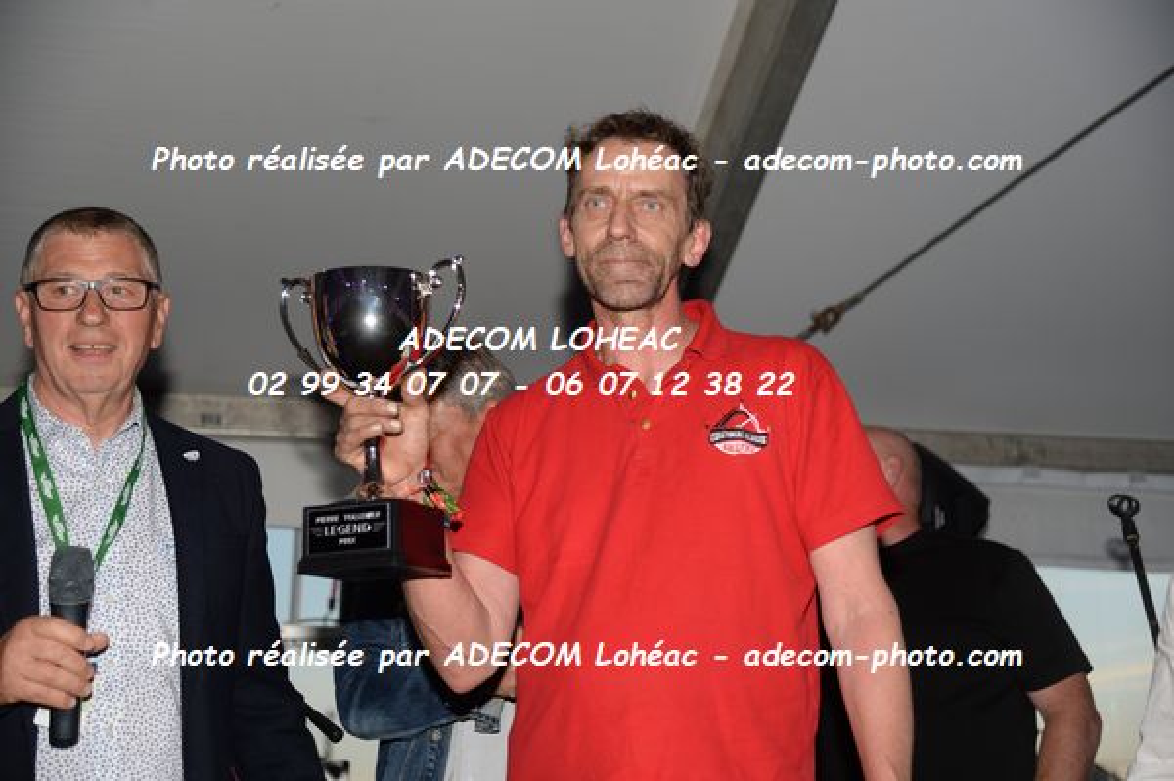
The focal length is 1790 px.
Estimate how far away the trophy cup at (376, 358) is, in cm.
198.0
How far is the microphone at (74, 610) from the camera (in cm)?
198.0
